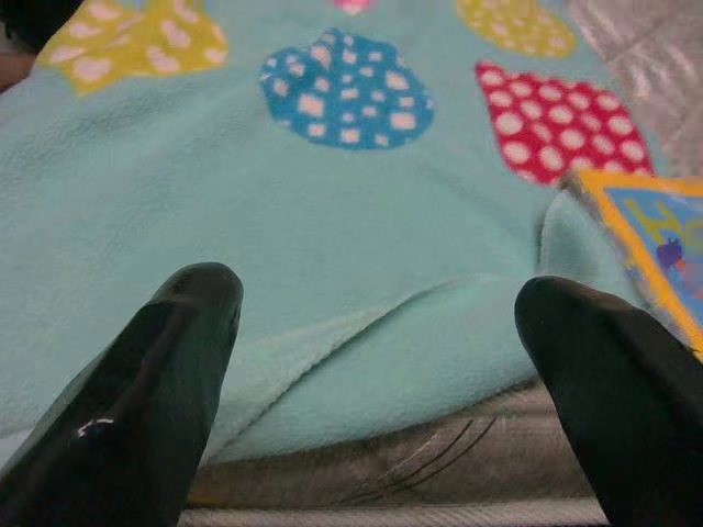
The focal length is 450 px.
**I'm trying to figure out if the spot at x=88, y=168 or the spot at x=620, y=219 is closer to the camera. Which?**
the spot at x=88, y=168

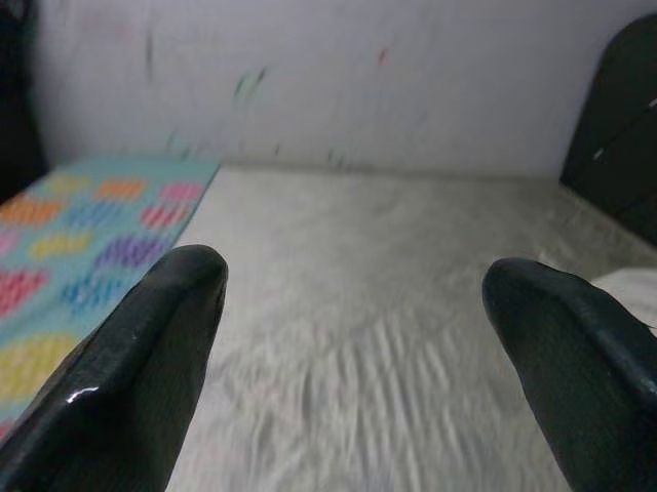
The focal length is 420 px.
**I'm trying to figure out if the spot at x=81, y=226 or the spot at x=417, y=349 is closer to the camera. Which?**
the spot at x=417, y=349

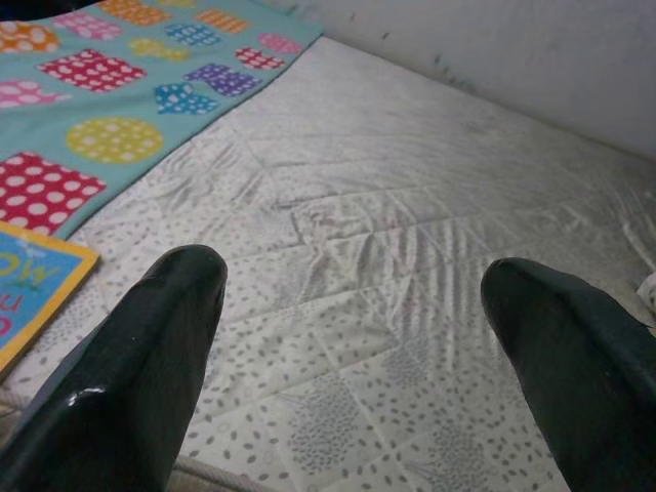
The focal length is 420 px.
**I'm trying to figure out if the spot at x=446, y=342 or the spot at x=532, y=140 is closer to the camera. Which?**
the spot at x=446, y=342

